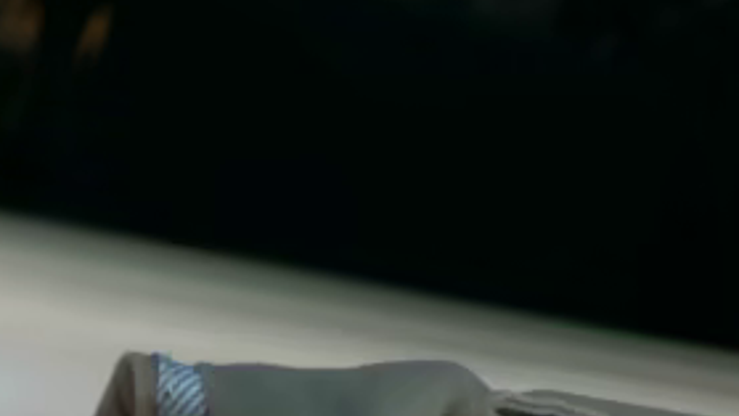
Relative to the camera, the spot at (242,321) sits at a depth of 14.7 inches.
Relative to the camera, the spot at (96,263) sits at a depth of 14.4 inches.
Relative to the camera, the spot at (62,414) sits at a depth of 13.6 inches.
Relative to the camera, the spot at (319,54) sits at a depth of 16.9 inches.
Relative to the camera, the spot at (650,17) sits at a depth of 18.8 inches.
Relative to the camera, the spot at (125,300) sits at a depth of 13.9 inches.
